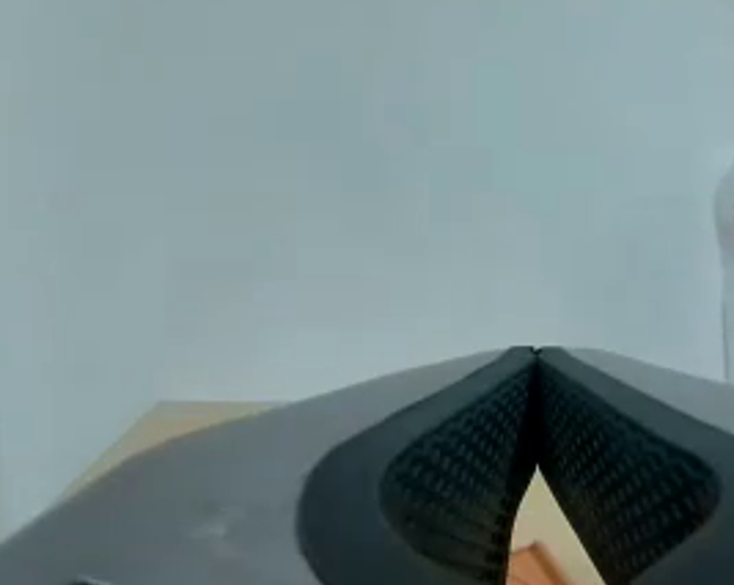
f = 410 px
What's the camera depth reading for the point at x=356, y=341? -> 99.3 cm
how far the point at x=356, y=341 from the point at x=699, y=6 -> 163.8 cm
Is the point at x=303, y=9 in excess of 70 cm from the lens? (yes/no) -> yes
Estimate depth: the point at x=180, y=141. -> 91.8 cm
Can you tell how far the point at x=699, y=6 is from the camera? -> 92.7 cm
i need the depth for the point at x=158, y=1 -> 87.0 cm
What's the range from the camera to the point at x=290, y=113? -> 92.2 cm
Kindly provide the distance between the point at x=158, y=1 and the point at x=180, y=141. -> 36.0 cm
